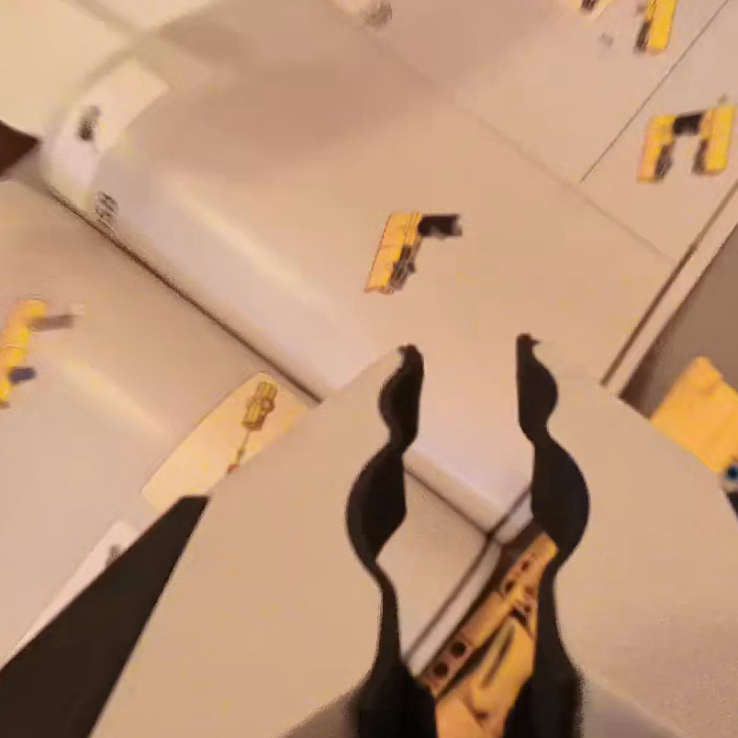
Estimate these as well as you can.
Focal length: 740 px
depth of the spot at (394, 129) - 10.7 in
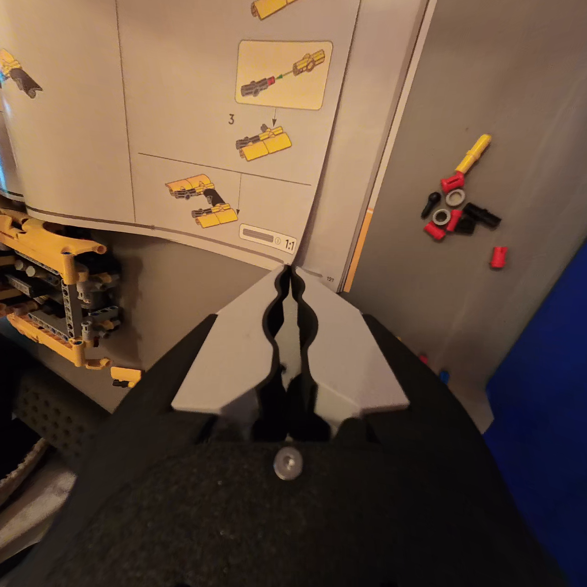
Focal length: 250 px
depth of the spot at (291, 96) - 5.2 in
